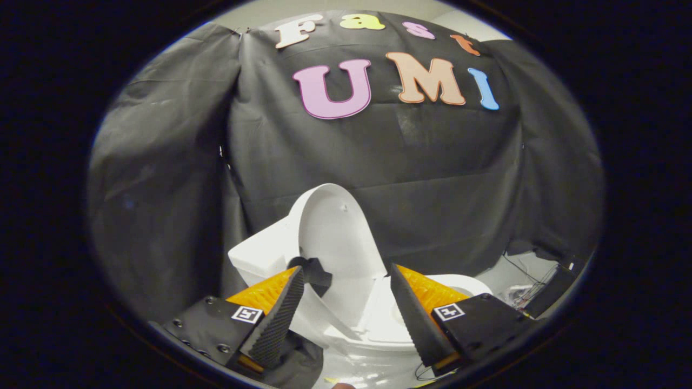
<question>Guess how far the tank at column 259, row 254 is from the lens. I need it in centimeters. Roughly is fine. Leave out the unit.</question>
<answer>24</answer>
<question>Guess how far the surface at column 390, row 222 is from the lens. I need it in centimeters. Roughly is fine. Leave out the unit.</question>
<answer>70</answer>
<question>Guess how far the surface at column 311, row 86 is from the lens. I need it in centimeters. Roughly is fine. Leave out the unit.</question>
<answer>52</answer>
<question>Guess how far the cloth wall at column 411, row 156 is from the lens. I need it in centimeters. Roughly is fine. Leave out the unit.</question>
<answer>63</answer>
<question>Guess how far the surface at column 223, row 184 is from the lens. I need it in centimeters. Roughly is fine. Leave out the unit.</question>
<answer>55</answer>
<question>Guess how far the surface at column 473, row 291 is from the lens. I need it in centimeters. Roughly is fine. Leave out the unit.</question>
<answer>36</answer>
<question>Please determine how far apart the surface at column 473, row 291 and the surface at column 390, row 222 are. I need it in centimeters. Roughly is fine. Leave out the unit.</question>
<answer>45</answer>
